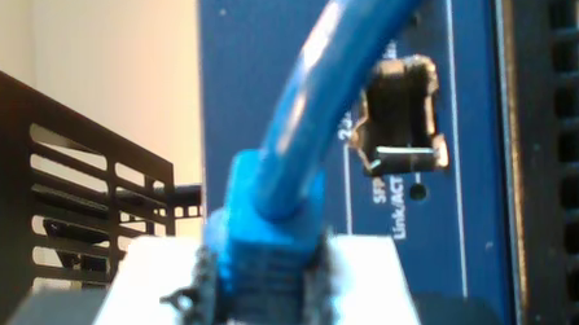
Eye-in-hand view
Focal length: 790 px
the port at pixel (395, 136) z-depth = 11 cm.
